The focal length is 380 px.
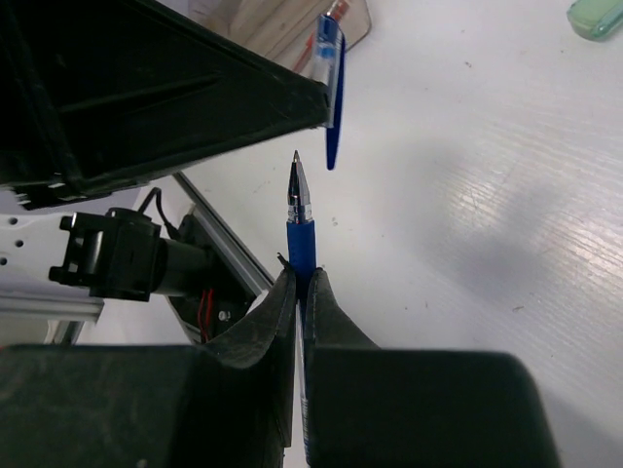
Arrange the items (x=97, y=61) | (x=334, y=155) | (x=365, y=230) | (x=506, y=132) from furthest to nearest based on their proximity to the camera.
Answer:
(x=365, y=230), (x=506, y=132), (x=334, y=155), (x=97, y=61)

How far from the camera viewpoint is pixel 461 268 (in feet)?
0.815

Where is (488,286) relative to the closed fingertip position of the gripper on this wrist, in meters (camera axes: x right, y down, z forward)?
(0.110, 0.015, 0.086)

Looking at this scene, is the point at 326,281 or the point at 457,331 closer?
the point at 326,281

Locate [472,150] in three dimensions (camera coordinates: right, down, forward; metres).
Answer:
(0.105, -0.055, 0.261)

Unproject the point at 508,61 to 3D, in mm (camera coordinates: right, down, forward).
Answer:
(128, -115, 257)

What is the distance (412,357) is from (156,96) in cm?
11.5

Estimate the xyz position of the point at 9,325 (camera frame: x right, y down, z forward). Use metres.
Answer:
(-0.690, 0.209, 0.839)

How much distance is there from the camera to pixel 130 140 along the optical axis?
0.393ft

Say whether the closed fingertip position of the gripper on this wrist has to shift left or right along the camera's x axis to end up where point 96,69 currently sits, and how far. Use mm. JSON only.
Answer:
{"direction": "left", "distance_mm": 62}

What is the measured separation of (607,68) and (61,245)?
0.423 metres

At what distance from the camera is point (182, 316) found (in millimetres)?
479

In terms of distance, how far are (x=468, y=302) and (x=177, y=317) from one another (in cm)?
37.9

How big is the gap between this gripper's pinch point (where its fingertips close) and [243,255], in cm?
28.4

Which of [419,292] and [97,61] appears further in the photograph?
[419,292]

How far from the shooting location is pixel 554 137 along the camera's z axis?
22.7 centimetres

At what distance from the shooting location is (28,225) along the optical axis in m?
0.329

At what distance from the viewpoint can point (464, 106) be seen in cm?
27.3

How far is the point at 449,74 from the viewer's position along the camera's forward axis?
0.945 ft

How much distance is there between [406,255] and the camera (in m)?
0.280

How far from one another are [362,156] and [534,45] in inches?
5.73

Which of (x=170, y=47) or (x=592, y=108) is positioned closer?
(x=170, y=47)

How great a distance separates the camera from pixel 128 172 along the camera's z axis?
0.370 ft

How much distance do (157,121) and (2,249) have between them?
0.984 ft

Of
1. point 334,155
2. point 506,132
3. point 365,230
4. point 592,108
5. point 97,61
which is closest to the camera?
point 97,61

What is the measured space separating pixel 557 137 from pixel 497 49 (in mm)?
83

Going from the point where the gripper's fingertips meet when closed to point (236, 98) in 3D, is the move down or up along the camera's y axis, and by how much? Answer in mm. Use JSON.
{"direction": "up", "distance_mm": 61}
